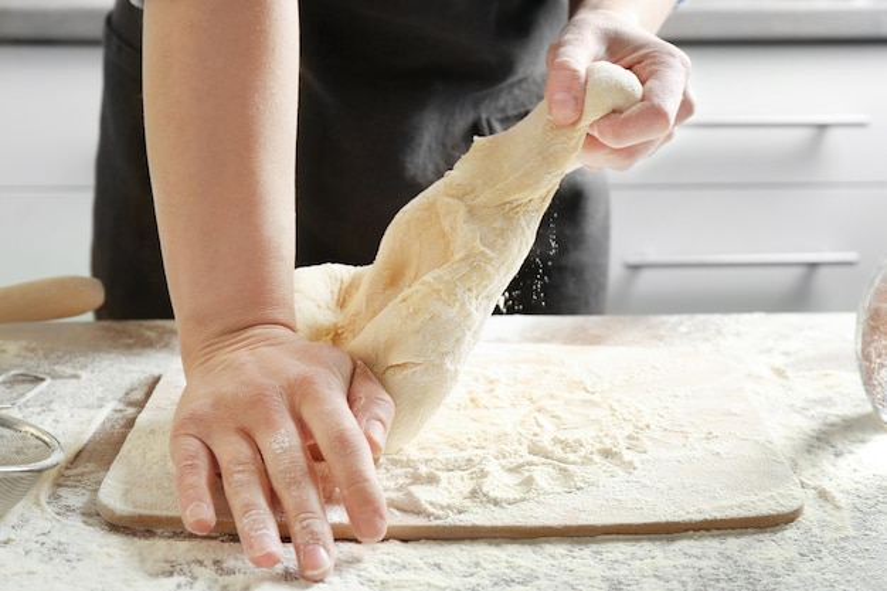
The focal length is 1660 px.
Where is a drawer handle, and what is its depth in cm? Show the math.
Pixel: (744, 260)
Endpoints: (622, 262), (857, 260)
Size in pixels = √((857 − 622)² + (262 − 260)²) = 235 px
Actual size ≈ 27.0 cm
Distance = focal length × actual size / size in pixels = 1660 × 27.0 / 235 = 190.7 cm
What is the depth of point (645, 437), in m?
1.009
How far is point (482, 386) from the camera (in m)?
1.092
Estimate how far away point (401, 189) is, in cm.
132.3
